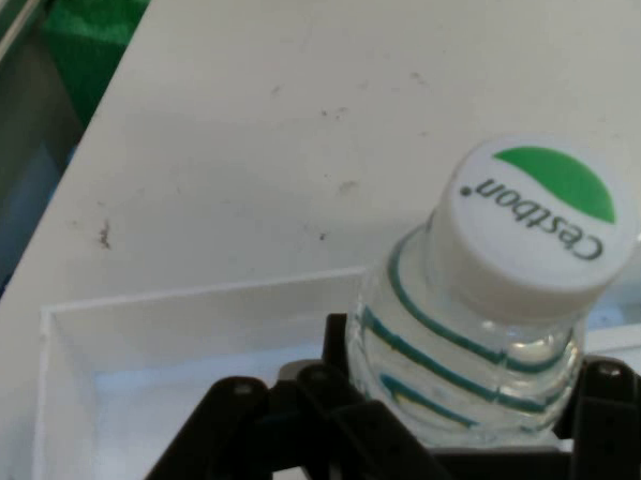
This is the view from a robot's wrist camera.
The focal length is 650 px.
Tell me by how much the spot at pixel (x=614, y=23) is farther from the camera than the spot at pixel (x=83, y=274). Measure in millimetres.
118
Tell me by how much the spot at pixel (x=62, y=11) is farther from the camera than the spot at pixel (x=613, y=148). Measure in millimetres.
171
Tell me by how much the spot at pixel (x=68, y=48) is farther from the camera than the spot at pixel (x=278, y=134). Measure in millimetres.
196
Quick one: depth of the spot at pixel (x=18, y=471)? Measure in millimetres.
305
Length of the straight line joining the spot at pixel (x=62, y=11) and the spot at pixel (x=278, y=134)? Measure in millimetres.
304
